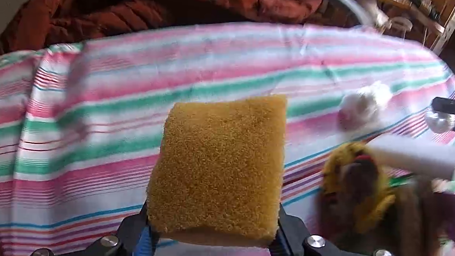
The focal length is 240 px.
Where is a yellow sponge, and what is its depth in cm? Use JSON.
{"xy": [215, 180], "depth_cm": 8.7}
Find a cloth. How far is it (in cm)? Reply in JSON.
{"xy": [61, 127], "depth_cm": 19.1}
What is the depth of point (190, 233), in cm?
8.4
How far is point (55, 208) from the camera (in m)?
0.149
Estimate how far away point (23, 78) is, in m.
0.218
